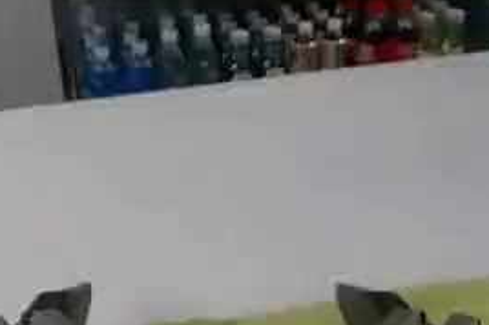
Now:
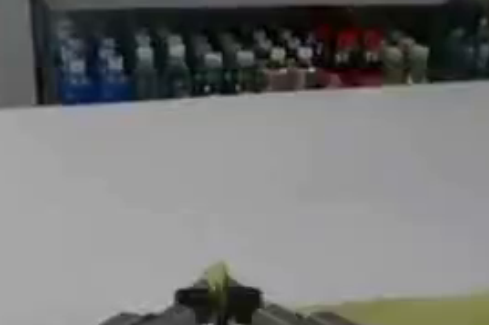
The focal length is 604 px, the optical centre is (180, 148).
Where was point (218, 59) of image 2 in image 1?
[244, 36]
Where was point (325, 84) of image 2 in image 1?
[356, 57]
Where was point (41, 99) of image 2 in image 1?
[67, 90]
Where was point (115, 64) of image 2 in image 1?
[140, 48]
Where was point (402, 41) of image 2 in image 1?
[435, 5]
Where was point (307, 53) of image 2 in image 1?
[336, 24]
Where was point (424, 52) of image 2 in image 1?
[459, 15]
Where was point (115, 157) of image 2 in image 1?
[140, 154]
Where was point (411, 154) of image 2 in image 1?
[453, 133]
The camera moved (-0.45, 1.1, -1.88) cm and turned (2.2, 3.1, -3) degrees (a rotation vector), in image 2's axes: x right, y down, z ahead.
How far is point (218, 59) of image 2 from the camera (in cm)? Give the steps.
Match in image 1: (244, 36)
Lens distortion: small
Without the rotation = (244, 36) rotated by (-2.2, -3.1, 3) degrees = (216, 63)
Parallax in y = 63 − 59 = 4 px, too small to triangulate
Depth ≈ 130.9 cm
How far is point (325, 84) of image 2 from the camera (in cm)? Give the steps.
Match in image 1: (356, 57)
Lens distortion: small
Without the rotation = (356, 57) rotated by (-2.2, -3.1, 3) degrees = (324, 90)
Parallax in y = 90 − 84 = 6 px, too small to triangulate
Depth ≈ 138.0 cm
